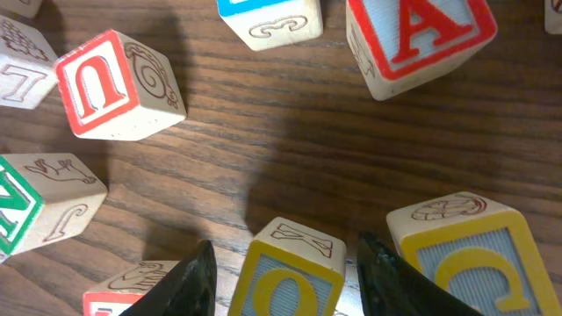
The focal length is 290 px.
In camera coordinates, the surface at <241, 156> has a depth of 12cm.
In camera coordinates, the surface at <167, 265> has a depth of 12cm.
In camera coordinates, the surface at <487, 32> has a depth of 7cm.
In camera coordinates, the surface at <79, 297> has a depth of 14cm.
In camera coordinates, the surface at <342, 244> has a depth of 10cm.
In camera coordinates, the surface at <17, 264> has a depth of 15cm.
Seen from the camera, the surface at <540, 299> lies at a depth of 7cm.
